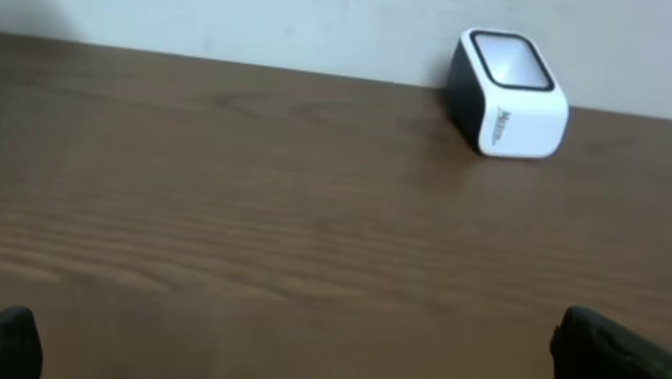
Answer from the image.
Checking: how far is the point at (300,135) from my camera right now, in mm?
493 millimetres
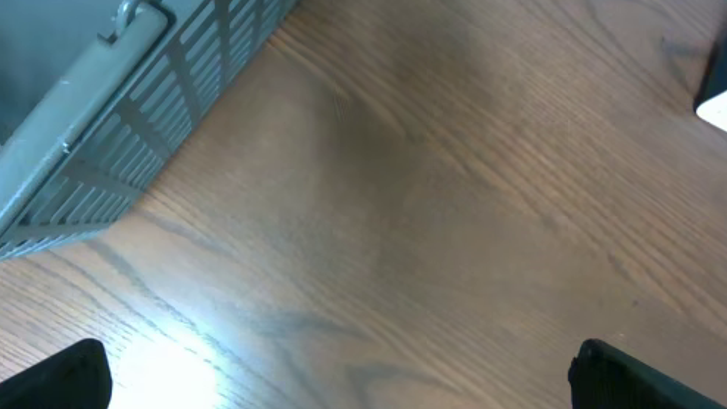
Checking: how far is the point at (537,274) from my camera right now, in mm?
482 millimetres
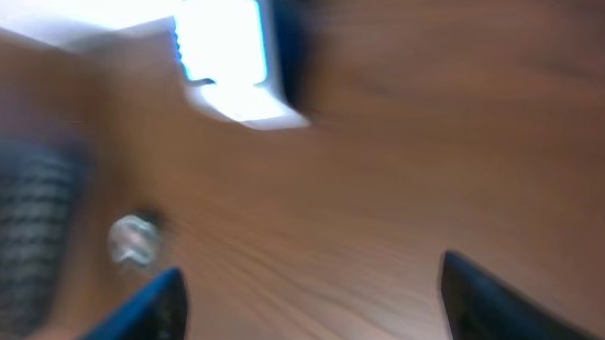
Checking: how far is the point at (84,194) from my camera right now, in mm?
652 millimetres
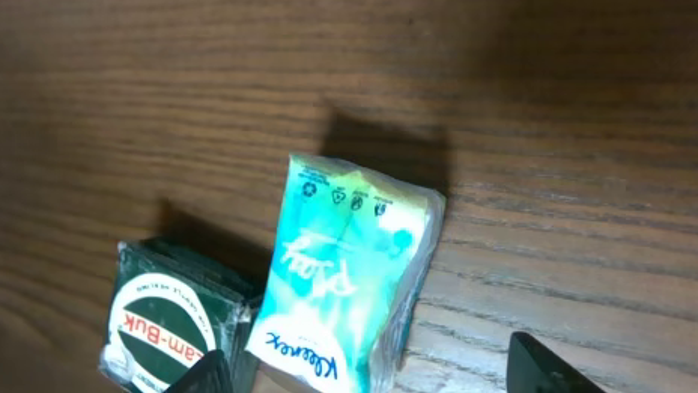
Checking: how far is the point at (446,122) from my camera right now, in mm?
167 millimetres
